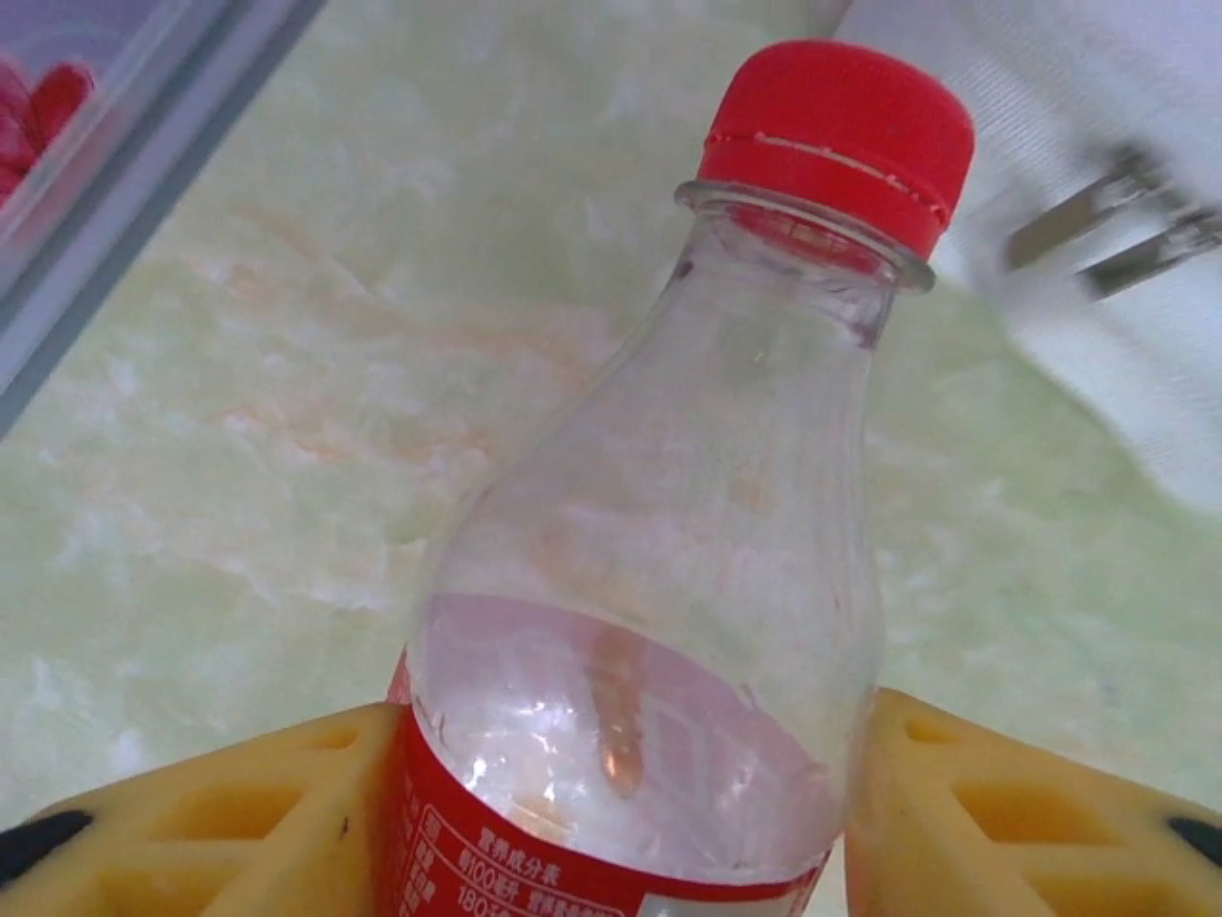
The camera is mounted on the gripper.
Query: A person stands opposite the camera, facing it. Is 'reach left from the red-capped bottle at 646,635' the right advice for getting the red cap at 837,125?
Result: yes
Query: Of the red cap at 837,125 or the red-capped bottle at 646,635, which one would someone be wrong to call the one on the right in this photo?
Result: the red-capped bottle
